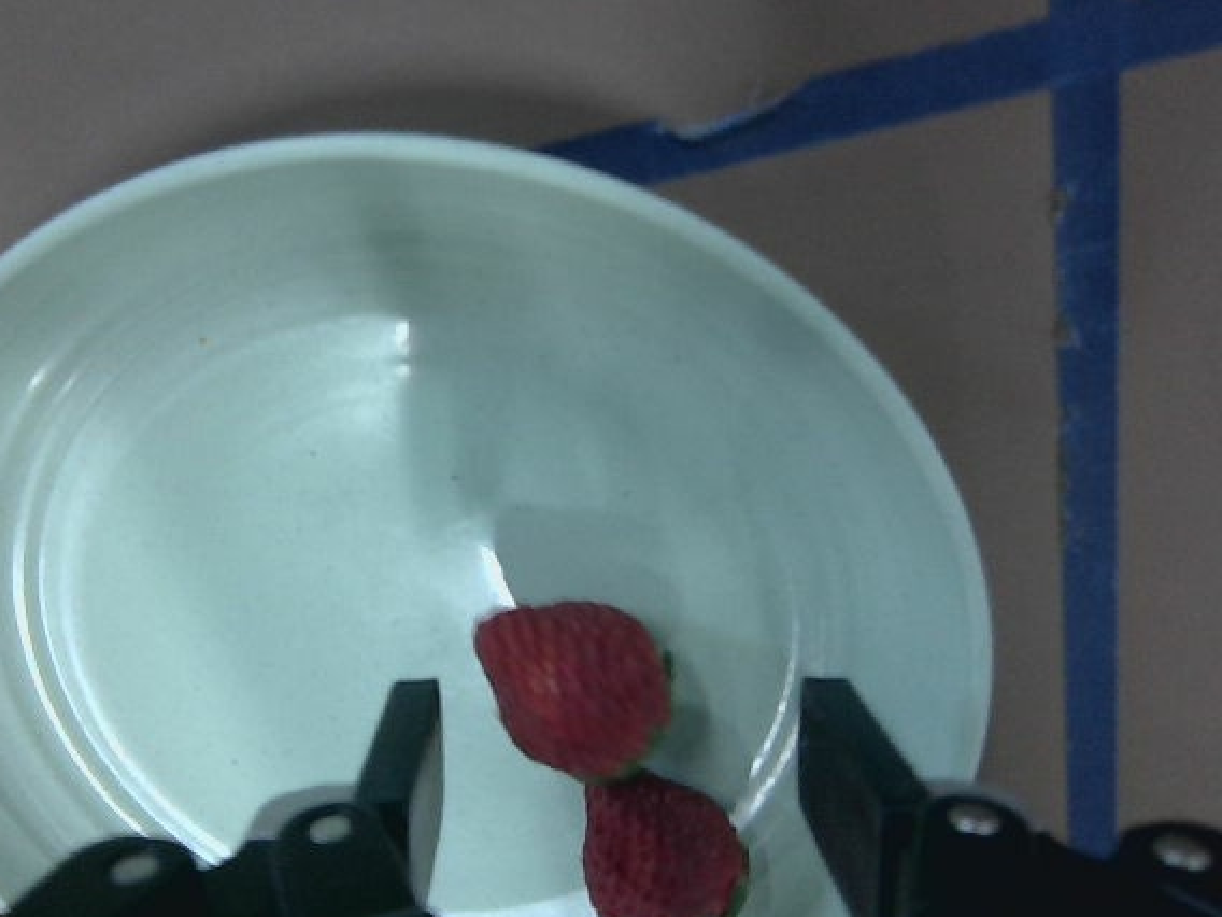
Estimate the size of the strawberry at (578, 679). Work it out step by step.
Real size ~ 3.7 cm
Endpoints: (551, 606), (615, 775)
Size in the image = sqrt((615 - 551)**2 + (775 - 606)**2) = 181 px
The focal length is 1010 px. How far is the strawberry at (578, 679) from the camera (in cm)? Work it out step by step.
Depth = focal length * real size / size in the image = 1010 * 3.7 / 181 = 20.6 cm
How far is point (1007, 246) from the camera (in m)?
0.191
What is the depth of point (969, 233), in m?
0.191
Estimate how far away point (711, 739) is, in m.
0.218
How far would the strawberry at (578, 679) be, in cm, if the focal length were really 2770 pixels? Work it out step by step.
Depth = focal length * real size / size in the image = 2770 * 3.7 / 181 = 56.6 cm
